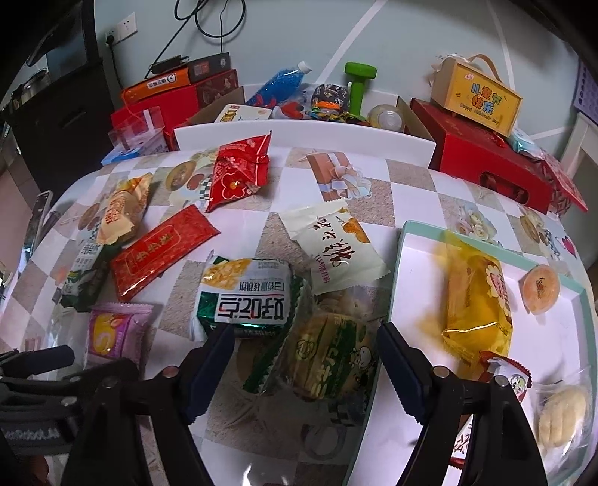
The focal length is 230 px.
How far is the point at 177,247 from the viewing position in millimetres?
186

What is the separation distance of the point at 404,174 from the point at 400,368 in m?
0.24

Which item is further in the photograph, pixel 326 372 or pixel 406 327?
pixel 406 327

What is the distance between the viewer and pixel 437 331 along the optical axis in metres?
0.15

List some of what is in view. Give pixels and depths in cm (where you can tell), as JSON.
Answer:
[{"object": "green crinkly biscuit packet", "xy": [250, 302], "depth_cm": 13.8}, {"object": "tray", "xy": [402, 258]}, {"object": "checkered tablecloth table", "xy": [411, 187], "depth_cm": 23.6}]

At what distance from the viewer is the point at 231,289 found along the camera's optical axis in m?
0.14

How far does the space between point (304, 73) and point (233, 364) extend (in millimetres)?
543

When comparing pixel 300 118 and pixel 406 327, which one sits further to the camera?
pixel 300 118

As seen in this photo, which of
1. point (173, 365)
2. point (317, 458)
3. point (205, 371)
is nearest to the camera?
point (205, 371)

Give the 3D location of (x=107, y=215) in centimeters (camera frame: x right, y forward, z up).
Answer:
(-20.0, 16.8, 4.9)

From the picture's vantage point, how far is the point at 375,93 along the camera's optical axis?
1.424ft

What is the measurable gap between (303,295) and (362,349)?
4.6 cm

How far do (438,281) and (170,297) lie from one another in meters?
0.22

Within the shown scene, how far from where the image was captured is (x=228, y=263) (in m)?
0.15

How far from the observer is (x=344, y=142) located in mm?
279

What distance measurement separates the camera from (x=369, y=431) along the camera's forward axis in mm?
110

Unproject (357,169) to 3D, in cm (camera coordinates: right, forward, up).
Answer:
(6.3, 24.8, 11.0)

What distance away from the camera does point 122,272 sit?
166 mm
